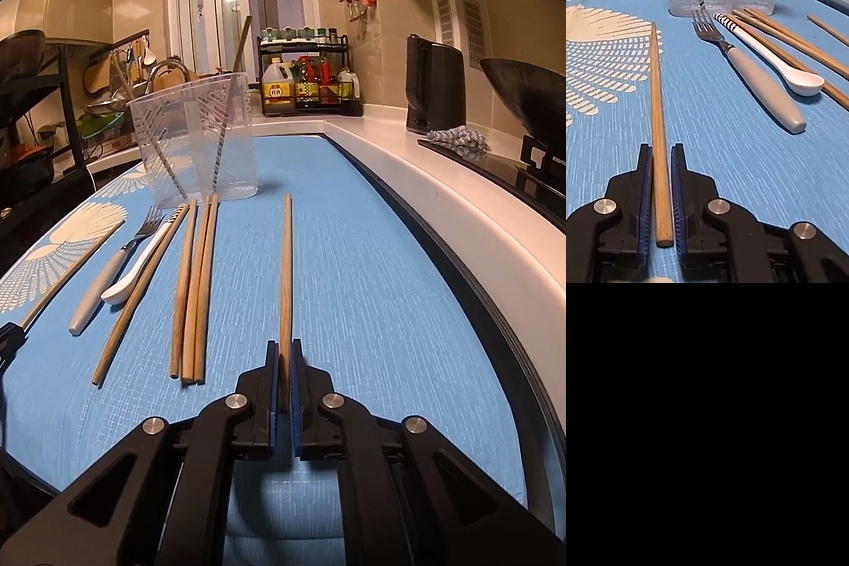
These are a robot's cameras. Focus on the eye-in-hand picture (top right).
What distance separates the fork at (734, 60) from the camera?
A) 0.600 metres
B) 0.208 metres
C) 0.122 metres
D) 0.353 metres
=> B)
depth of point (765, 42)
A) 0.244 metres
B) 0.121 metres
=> A)
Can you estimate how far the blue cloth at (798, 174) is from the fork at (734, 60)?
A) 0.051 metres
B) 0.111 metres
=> B)
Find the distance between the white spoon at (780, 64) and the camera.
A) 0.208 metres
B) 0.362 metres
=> A)
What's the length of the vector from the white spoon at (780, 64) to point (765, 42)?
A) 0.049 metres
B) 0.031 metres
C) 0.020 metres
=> A)
